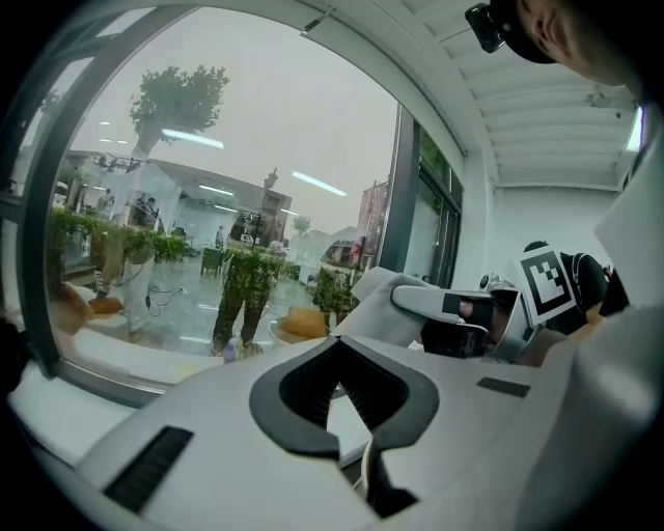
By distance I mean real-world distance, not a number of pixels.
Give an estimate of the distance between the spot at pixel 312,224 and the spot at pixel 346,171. roughly 36.0 cm
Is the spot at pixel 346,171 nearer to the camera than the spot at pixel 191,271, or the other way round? the spot at pixel 191,271
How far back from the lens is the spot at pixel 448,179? roughly 106.6 cm
